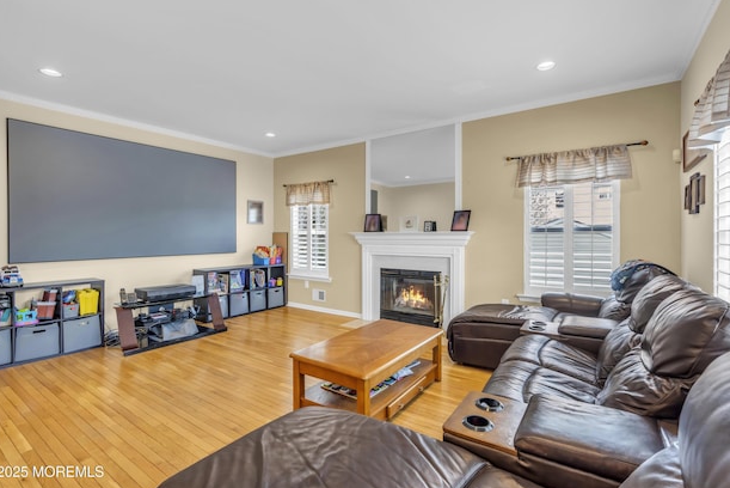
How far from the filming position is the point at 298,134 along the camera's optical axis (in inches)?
201

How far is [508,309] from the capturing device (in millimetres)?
3528

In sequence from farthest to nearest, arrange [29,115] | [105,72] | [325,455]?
[29,115] > [105,72] > [325,455]

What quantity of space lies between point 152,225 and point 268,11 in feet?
11.4

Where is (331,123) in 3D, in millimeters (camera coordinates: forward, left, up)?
(4621, 430, 1548)

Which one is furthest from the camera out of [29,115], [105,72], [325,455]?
[29,115]

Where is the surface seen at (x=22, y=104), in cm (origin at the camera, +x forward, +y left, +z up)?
(372, 354, 144)

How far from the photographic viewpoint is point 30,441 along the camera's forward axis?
7.27ft

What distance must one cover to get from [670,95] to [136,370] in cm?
554

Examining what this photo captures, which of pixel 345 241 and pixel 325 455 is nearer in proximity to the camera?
pixel 325 455

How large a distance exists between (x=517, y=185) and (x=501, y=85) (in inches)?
43.6

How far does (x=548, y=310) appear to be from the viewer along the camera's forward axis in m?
3.40

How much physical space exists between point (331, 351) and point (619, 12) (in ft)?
9.69

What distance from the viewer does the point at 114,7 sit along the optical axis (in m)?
2.29

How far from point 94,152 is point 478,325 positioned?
467 centimetres

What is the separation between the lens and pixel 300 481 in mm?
1062

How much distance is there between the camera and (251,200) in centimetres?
603

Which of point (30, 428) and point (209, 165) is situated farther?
point (209, 165)

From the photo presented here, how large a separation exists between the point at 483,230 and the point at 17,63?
15.4 feet

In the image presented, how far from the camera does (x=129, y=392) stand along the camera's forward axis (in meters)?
2.89

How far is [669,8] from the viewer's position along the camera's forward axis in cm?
230

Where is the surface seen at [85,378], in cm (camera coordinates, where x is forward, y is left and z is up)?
(317, 244, -117)
